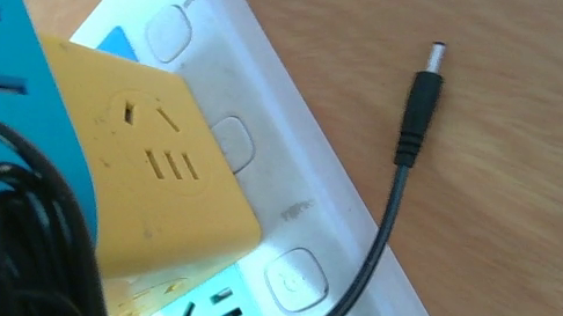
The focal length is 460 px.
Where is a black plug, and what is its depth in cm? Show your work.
Pixel: (428, 81)
Edge pixels: (399, 164), (442, 43)
Apparent size = √((442 - 399)² + (164 - 43)²) = 128 px
Real size ≈ 3.5 cm
Distance = focal length · real size / apparent size = 460 · 3.5 / 128 = 12.6 cm
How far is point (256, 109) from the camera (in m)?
0.127
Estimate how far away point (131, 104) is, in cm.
10.9
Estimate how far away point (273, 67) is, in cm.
14.2
